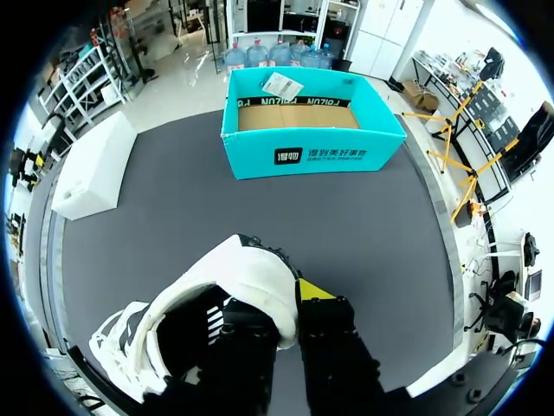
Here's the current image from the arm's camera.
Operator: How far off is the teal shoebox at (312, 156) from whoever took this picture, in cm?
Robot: Around 38.1 cm.
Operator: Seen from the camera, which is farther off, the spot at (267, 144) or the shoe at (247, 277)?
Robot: The spot at (267, 144).
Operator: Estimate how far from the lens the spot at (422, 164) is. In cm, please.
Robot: Around 52.2 cm.
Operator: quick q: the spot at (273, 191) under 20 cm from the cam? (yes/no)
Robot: No.
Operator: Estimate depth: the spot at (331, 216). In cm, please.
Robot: Around 41.8 cm.
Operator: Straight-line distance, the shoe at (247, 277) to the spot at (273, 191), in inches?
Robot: Around 13.8 in.
